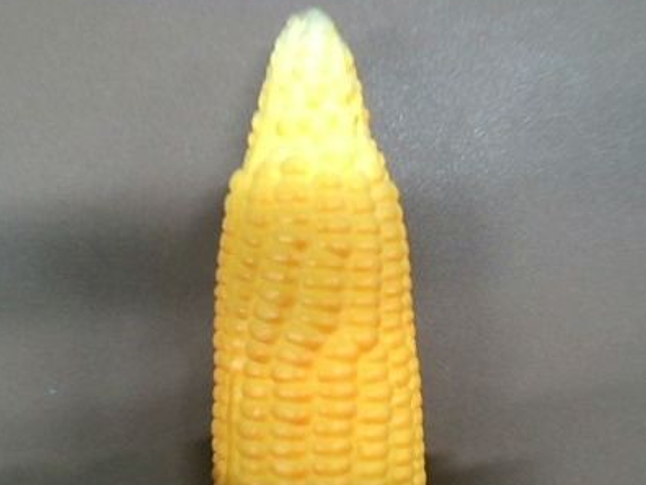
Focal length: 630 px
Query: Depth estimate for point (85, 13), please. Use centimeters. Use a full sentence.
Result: Looking through the camera, point (85, 13) is about 15.2 centimeters away.
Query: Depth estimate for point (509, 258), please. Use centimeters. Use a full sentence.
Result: Looking through the camera, point (509, 258) is about 15.7 centimeters away.
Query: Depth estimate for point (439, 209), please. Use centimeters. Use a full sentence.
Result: Looking through the camera, point (439, 209) is about 15.6 centimeters away.
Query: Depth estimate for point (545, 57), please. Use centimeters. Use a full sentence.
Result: Looking through the camera, point (545, 57) is about 15.3 centimeters away.
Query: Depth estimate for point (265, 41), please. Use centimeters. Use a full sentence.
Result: Looking through the camera, point (265, 41) is about 15.2 centimeters away.
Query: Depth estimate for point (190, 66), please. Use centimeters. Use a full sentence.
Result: Looking through the camera, point (190, 66) is about 15.3 centimeters away.
